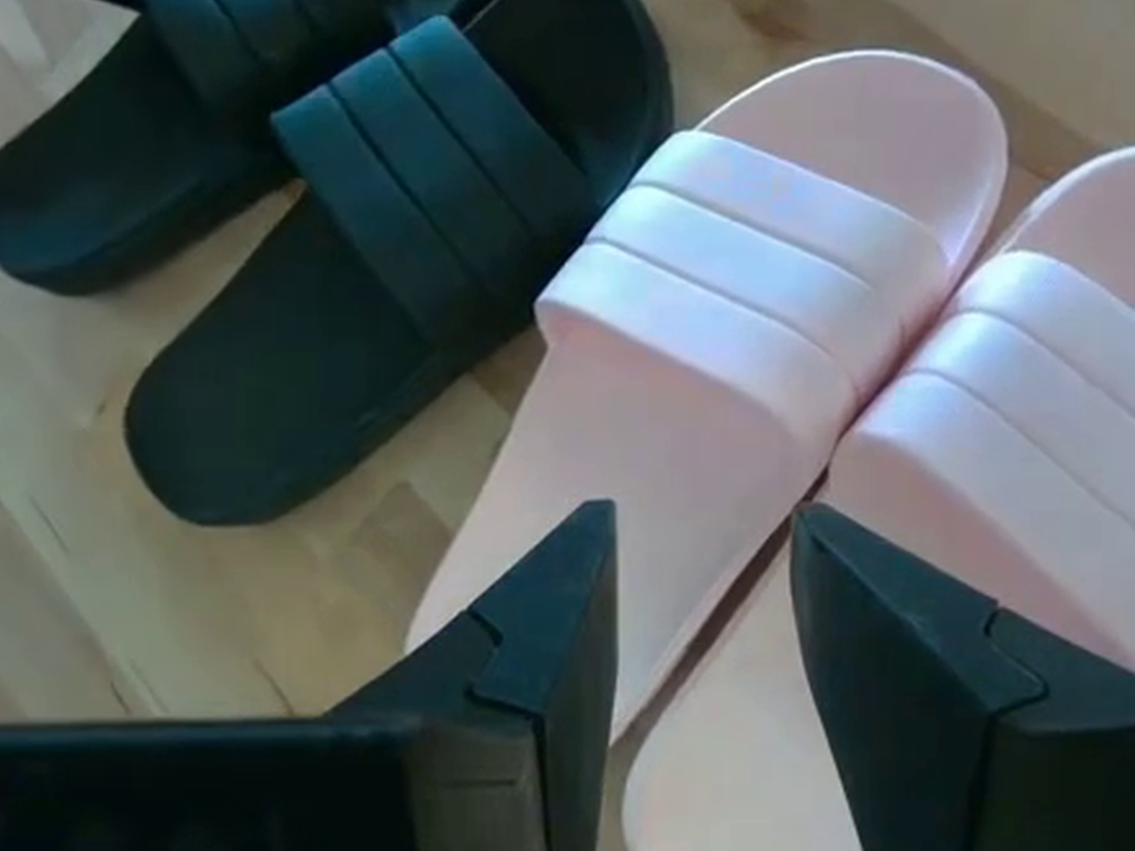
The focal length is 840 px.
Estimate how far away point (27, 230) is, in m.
0.34
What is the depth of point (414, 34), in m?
0.27
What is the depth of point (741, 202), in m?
0.24
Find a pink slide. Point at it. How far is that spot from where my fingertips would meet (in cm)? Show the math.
Where the fingertips would meet: pixel (725, 541), depth ≈ 10.9 cm
Pink slide: pixel (746, 292), depth ≈ 22.5 cm
Forward = object depth - fingertip depth = 22.5 - 10.9 = 11.6 cm
Right of the fingertips ≈ 1.7 cm
Down from the fingertips ≈ -4.7 cm
Straight-line distance = sqrt(forward^2 + right^2 + down^2) = sqrt(11.6^2 + 1.7^2 + (-4.7)^2) = 12.6 cm
